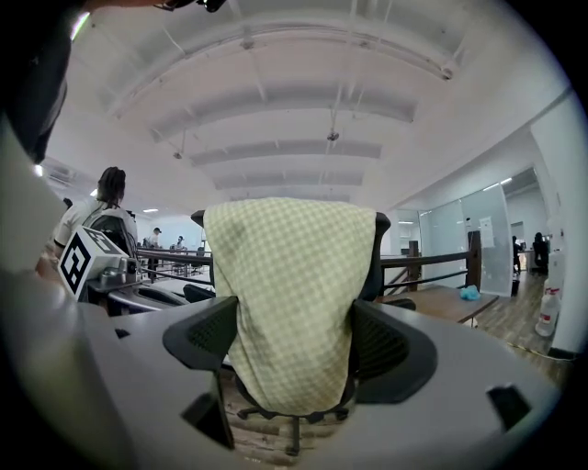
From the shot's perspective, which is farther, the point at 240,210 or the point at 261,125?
the point at 261,125

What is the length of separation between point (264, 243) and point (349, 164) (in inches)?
172.49

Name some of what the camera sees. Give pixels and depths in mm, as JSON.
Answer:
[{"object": "garment", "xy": [290, 294], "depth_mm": 77}]

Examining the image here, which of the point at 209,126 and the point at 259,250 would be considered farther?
the point at 209,126

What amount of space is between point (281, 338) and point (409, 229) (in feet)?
16.834

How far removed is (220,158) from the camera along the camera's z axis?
3396mm

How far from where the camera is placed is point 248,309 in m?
0.077

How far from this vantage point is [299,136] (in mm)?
2796

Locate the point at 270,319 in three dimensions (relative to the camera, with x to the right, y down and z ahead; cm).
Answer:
(-1.4, 5.3, 7.6)

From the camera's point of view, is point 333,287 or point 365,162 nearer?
point 333,287

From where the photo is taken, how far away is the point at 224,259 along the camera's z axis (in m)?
0.093

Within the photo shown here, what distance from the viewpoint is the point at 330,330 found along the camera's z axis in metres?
0.075

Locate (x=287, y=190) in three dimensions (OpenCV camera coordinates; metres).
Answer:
(-0.263, -1.601, 5.098)

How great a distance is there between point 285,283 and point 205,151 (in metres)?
4.393

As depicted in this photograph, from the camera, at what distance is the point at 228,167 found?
378.0cm

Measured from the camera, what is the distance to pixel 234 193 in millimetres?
5227

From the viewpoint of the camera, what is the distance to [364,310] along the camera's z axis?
6.6 cm

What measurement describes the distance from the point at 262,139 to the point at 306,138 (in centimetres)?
104.1
